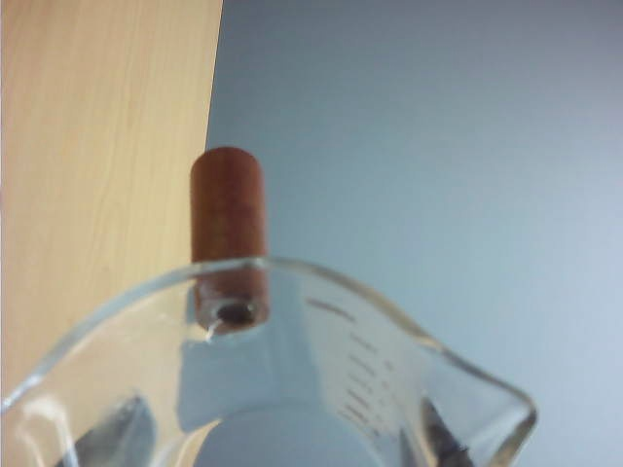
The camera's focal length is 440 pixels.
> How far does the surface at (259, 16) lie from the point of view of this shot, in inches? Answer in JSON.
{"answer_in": 30.6}
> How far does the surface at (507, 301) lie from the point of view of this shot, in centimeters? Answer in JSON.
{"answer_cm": 74.3}
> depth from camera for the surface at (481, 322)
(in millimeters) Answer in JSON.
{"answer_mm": 744}
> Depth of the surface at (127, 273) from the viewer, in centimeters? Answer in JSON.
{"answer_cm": 49.1}
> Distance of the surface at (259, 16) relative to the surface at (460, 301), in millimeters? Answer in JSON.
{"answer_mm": 602}
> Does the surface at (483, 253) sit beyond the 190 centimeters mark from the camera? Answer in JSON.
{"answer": false}
